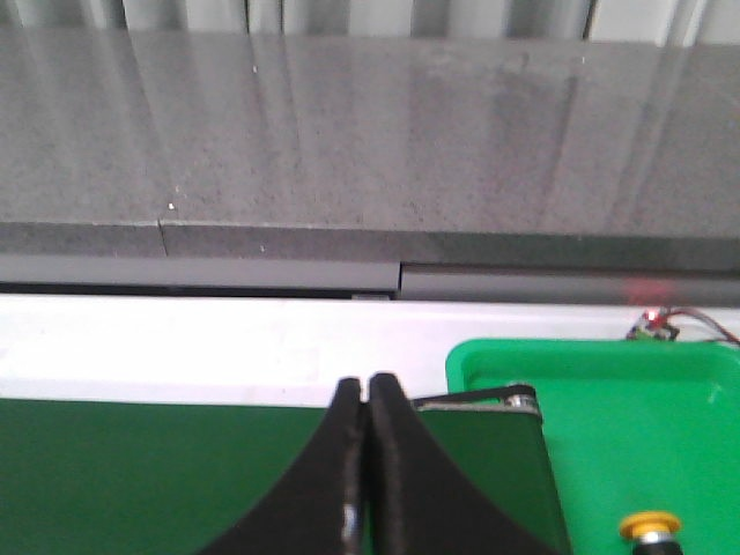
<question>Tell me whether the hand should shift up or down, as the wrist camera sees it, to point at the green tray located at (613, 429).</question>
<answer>Camera frame says down.</answer>
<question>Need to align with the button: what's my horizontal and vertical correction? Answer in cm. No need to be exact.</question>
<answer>Adjust 17cm right and 21cm down.</answer>
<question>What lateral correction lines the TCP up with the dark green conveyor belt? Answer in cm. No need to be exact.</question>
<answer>Around 13cm left.</answer>
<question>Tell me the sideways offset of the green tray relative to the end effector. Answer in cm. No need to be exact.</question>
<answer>About 19cm right.</answer>
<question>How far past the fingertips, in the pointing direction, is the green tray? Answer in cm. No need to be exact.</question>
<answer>About 29cm along the axis.</answer>
